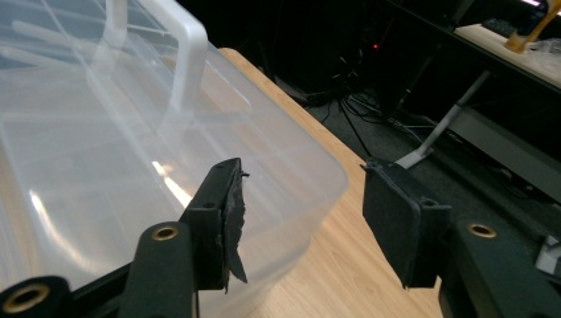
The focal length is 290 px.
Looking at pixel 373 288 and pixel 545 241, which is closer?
pixel 373 288

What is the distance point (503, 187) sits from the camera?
1.672m

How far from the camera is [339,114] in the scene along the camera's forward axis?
1.792 metres

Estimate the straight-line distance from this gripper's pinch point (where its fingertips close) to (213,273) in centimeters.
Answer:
5.2

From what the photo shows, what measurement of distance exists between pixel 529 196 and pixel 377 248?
1.822 meters

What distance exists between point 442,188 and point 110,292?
5.707 ft

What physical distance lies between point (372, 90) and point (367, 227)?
1818mm

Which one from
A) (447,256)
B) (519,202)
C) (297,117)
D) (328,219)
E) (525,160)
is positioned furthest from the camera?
(519,202)

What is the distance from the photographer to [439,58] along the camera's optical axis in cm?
169.5

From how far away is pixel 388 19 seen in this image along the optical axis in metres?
1.785

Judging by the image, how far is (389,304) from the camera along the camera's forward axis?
1.114 ft

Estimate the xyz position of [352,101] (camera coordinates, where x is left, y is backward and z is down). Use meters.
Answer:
(-0.492, -1.951, -0.389)

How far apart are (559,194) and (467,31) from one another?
893 millimetres

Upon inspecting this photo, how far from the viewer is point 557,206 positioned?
166.6cm

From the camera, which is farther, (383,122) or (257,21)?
(383,122)

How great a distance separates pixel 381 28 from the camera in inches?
71.84

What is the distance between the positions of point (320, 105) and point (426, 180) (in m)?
0.745

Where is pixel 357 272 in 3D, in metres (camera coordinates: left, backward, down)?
(-0.098, -0.359, 0.142)

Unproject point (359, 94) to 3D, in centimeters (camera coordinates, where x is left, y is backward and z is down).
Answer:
(-55.8, -202.6, -45.1)

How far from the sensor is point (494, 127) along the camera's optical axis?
137.1 cm

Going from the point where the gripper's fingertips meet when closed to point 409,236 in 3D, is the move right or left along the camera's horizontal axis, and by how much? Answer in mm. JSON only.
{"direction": "right", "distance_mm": 24}

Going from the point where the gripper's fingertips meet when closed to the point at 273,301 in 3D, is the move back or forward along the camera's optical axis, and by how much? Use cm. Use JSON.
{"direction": "forward", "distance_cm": 19.7}

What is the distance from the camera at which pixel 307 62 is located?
5.555ft

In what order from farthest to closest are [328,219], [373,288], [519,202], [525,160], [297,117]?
1. [519,202]
2. [525,160]
3. [297,117]
4. [328,219]
5. [373,288]

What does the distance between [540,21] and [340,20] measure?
817mm

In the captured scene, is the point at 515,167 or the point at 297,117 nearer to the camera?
the point at 297,117

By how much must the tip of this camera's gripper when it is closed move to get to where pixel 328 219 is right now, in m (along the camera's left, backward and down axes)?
(-0.060, -0.293, 0.078)
